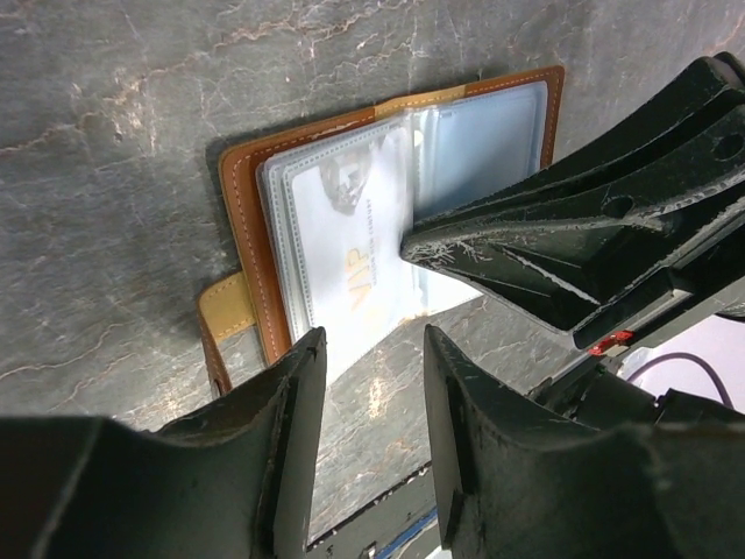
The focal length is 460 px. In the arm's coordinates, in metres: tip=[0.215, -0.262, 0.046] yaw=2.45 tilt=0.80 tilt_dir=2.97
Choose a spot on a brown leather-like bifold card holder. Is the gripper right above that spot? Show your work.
Brown leather-like bifold card holder: pixel (247, 299)
Spot straight below the gripper: (323, 308)
Error right in the image ≈ -0.024 m
Error up in the image ≈ 0.009 m
Image right, in the arm's axes = (cos(yaw), sin(yaw)) = (cos(2.45), sin(2.45)) = (-0.770, 0.638)
Image up, in the arm's axes = (-sin(yaw), cos(yaw)) = (-0.638, -0.770)
Move = error right × image right + error up × image up = -0.024 × (-0.770, 0.638) + 0.009 × (-0.638, -0.770) = (0.013, -0.022) m
New position = tip + move = (0.215, -0.262) + (0.013, -0.022) = (0.228, -0.284) m
Distance to move = √(0.013² + (-0.022)²) = 0.026 m
Lined up (within 0.02 m)? 0.026 ≥ 0.02, so no
